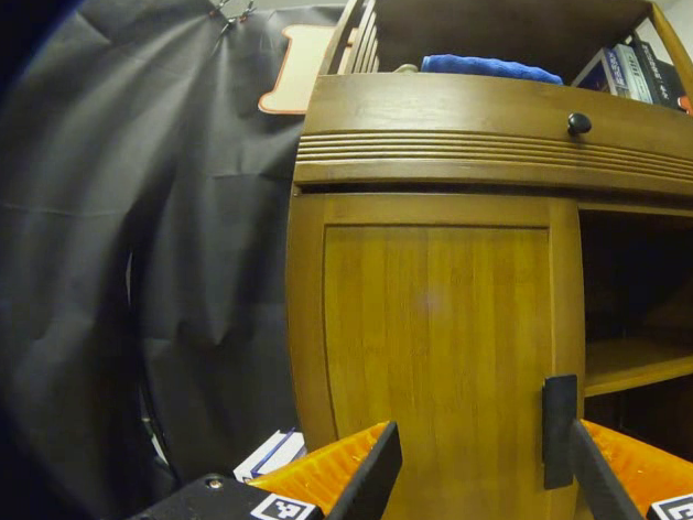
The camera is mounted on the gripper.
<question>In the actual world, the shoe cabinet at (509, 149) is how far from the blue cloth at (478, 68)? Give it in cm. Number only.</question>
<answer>13.9</answer>
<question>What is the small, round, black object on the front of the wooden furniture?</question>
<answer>A drawer knob</answer>
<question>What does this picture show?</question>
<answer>A gripper with orange-padded fingers is in front of a wooden cabinet that has a sliding or hinged door, a drawer and open shelves, with a black sheet hanging to its left.</answer>
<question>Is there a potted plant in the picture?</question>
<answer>No, no potted plant can be seen.</answer>
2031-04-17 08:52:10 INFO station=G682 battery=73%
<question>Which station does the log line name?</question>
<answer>The log line names station G682.</answer>
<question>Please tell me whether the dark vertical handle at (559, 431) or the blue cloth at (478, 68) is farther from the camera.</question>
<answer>blue cloth</answer>
